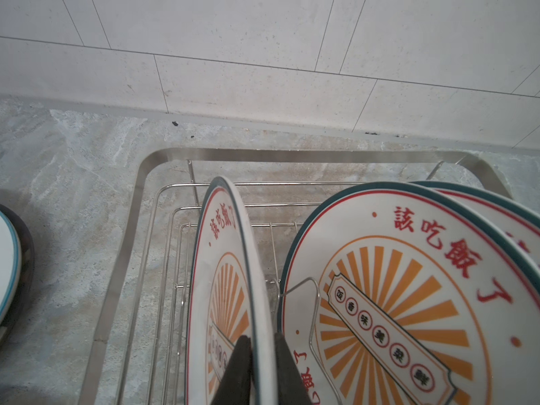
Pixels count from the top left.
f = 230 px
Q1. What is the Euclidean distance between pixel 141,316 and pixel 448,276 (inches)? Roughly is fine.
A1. 10 inches.

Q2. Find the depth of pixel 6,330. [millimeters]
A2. 169 millimeters.

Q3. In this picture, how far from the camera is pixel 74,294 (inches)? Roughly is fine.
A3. 8 inches.

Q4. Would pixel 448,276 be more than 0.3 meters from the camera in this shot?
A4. No.

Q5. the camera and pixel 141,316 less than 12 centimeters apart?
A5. No.

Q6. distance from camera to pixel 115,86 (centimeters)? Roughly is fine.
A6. 37 centimeters.

